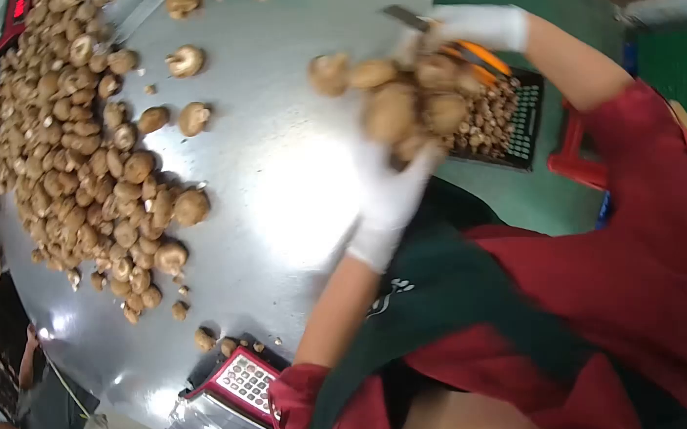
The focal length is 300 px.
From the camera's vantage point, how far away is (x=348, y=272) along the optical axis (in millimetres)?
321

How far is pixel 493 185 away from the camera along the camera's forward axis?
1.22 meters

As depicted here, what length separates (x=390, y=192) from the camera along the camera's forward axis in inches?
11.89

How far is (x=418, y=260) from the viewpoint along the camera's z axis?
313mm

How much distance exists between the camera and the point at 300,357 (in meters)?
0.31

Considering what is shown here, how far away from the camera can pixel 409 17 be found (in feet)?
0.81

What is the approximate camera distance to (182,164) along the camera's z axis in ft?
1.29

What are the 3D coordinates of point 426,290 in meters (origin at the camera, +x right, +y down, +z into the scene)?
(0.079, 0.074, 0.276)

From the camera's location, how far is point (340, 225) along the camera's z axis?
402mm

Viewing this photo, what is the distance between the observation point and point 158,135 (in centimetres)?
38.4

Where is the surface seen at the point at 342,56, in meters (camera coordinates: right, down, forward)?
(-0.002, -0.173, 0.298)

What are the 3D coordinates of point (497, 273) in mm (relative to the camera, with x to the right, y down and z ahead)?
(115, 45, 202)
